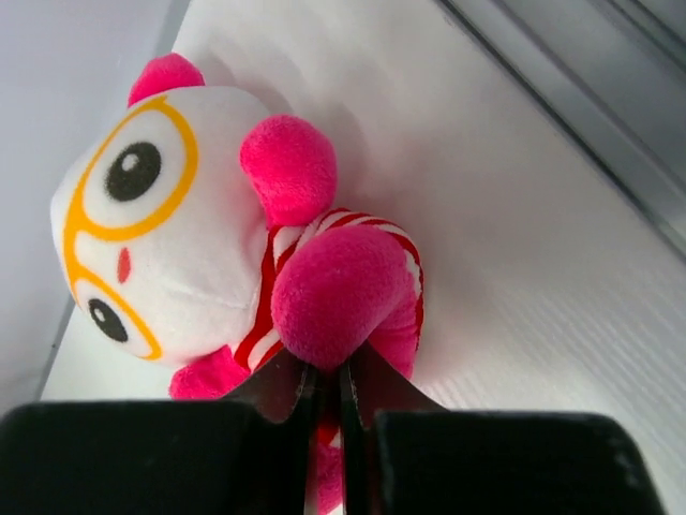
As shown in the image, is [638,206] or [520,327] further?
[520,327]

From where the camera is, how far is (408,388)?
0.081 m

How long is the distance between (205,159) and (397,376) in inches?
3.83

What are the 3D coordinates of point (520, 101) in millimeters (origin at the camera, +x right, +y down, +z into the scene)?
(56, -50, 131)

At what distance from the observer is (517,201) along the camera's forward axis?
0.138m

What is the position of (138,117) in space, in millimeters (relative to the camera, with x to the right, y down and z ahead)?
(-74, -52, 152)

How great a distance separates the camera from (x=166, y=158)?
5.55 inches

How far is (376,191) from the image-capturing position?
0.553 feet

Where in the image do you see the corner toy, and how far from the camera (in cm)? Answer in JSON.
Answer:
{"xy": [161, 236], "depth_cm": 13.7}

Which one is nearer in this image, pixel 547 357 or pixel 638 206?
pixel 638 206

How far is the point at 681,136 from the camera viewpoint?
11.2cm

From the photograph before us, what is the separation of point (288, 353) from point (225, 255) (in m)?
0.051

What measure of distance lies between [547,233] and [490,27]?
6.8cm

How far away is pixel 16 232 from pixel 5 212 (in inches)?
1.00

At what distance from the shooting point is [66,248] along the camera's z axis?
15.0 centimetres

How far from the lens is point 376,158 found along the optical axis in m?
0.165

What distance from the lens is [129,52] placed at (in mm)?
231

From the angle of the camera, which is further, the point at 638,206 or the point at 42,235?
the point at 42,235
